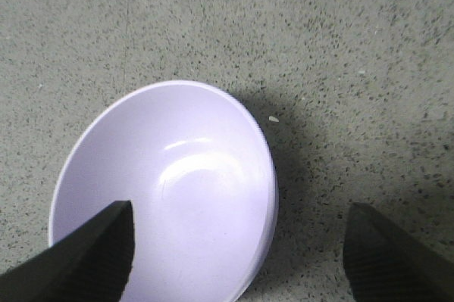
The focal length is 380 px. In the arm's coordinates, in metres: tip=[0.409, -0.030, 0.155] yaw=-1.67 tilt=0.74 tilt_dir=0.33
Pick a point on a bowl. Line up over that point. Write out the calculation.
Bowl: at (177, 147)
Where the gripper would land: (271, 234)
Gap right in the image ≈ -0.071 m
Gap up in the image ≈ 0.053 m
Image right, in the arm's axes = (cos(yaw), sin(yaw)) = (cos(-1.67), sin(-1.67)) = (-0.099, -0.995)
Image up, in the arm's axes = (-sin(yaw), cos(yaw)) = (0.995, -0.099)
Move = gap right × image right + gap up × image up = -0.071 × (-0.099, -0.995) + 0.053 × (0.995, -0.099) = (0.060, 0.065) m
New position = tip + move = (0.409, -0.030) + (0.060, 0.065) = (0.469, 0.035) m
Length of the move = √(0.060² + 0.065²) = 0.088 m
Already lined up (within 0.02 m)? 0.088 ≥ 0.02, so no
